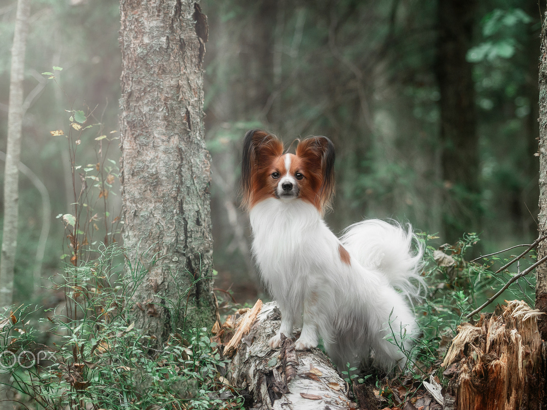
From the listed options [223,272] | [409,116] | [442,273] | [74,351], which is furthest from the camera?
[409,116]

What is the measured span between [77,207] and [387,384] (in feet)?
9.80

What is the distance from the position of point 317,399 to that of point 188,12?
3.04 meters

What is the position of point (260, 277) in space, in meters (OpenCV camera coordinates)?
(-0.11, 0.58, 3.14)

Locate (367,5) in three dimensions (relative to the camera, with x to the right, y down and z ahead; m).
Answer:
(1.78, -3.78, 7.45)

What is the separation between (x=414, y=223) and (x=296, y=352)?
3.79m

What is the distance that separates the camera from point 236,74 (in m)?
7.45

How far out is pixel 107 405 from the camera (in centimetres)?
235

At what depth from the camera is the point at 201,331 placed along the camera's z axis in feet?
9.84

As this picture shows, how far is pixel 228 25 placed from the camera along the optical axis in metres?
6.96

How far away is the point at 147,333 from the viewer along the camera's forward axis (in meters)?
3.08

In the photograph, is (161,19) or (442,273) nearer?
(161,19)

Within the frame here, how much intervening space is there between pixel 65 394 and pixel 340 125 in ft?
18.8

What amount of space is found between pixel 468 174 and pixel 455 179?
265mm

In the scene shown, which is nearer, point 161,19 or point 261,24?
point 161,19

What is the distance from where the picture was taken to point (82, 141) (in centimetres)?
815

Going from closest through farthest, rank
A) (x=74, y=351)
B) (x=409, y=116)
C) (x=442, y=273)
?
(x=74, y=351) < (x=442, y=273) < (x=409, y=116)

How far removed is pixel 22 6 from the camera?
4.06 meters

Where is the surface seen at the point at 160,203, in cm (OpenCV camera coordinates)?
(-91, -1, 315)

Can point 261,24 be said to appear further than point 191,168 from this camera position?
Yes

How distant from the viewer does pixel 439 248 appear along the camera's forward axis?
4.24 meters

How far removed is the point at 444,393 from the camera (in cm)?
244

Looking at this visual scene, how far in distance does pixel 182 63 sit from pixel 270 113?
411cm
